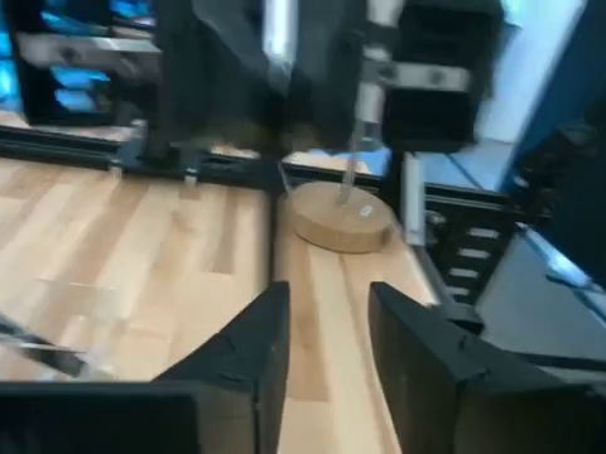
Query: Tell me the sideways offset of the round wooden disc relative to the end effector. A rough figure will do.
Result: The lateral move that lines the hand up with the round wooden disc is 5 centimeters right.
